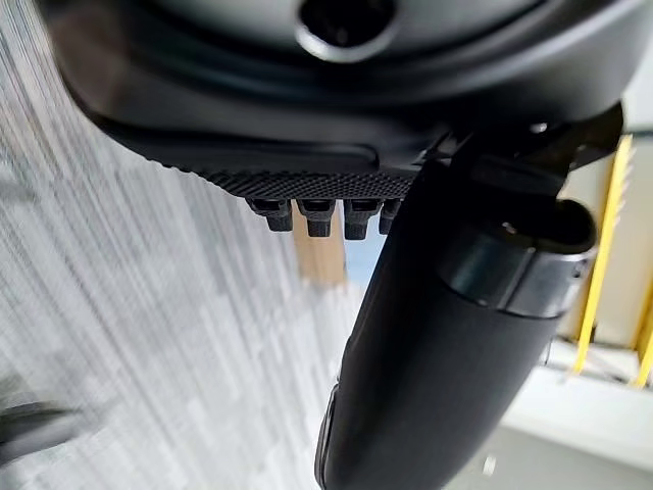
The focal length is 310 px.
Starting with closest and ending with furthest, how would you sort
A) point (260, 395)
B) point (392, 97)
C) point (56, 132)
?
point (392, 97), point (56, 132), point (260, 395)

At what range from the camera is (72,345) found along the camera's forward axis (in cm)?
50.5

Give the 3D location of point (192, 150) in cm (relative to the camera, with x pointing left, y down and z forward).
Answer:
(3.0, -2.2, 6.2)

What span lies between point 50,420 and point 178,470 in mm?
311

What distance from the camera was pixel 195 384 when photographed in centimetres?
70.1

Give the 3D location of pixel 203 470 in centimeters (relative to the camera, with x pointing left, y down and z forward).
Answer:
(34.0, 50.9, 75.3)

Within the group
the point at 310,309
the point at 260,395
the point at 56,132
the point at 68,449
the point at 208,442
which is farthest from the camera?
the point at 310,309

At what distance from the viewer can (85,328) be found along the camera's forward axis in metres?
0.513

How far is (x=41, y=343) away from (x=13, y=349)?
32mm

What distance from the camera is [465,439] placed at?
66mm

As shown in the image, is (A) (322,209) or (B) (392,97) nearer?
(B) (392,97)

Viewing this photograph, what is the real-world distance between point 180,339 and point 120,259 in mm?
209

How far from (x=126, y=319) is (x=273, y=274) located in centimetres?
36.2

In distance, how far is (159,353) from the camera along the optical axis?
62.6 centimetres

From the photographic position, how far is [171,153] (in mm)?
63

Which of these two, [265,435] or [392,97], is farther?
[265,435]

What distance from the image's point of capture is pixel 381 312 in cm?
6.3

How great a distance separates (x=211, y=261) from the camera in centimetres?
69.0

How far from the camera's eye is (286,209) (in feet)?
0.540

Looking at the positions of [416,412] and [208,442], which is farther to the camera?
[208,442]

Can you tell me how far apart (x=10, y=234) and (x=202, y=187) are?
305mm

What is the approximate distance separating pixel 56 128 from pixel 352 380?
2.021ft

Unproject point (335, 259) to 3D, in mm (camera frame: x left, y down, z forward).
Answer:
(22, -1, 904)
